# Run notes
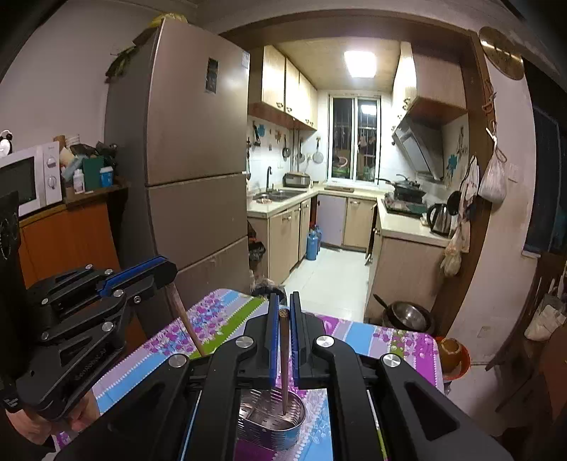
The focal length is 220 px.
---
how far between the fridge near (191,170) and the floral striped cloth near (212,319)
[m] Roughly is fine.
The distance is about 0.6 m.
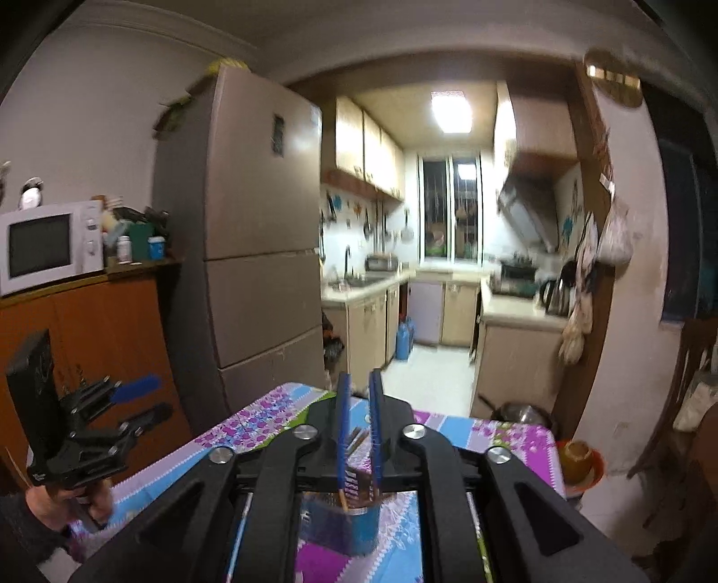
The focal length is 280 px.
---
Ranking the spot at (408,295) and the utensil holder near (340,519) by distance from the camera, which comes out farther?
The spot at (408,295), I'd say.
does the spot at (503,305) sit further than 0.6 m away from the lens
Yes.
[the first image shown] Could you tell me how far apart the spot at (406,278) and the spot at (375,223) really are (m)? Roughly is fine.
~1.1 m
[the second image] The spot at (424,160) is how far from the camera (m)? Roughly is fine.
The spot at (424,160) sits about 3.0 m away.
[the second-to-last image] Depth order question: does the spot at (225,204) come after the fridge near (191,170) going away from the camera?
Yes.
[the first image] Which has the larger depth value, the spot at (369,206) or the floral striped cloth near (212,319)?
The spot at (369,206) lies farther out.
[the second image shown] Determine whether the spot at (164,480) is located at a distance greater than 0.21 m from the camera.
Yes.
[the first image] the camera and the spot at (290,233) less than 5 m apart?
Yes.
